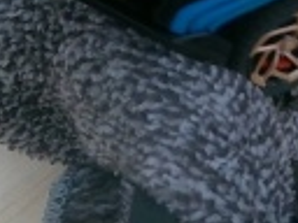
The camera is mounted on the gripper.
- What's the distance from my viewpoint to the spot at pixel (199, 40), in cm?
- The estimated depth of the spot at pixel (199, 40) from the camera is 7.3 cm.
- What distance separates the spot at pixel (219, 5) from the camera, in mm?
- From the lens, the spot at pixel (219, 5) is about 73 mm away.
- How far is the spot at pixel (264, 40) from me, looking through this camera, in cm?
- The depth of the spot at pixel (264, 40) is 7.6 cm.
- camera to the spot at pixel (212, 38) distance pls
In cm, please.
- The camera is separated from the spot at pixel (212, 38) by 7.3 cm.
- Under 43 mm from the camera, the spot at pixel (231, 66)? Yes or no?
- no
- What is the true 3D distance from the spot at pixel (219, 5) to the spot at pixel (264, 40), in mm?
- The spot at pixel (219, 5) and the spot at pixel (264, 40) sit about 9 mm from each other.
